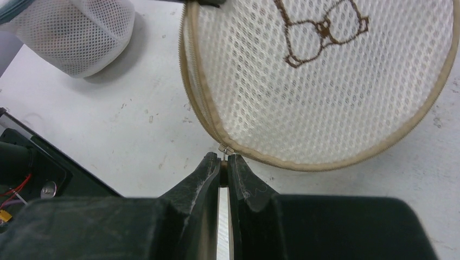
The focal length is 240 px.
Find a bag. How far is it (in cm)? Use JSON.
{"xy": [315, 75], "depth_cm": 14.0}
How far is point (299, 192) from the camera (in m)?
0.24
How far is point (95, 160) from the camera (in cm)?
34.9
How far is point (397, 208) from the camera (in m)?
0.03
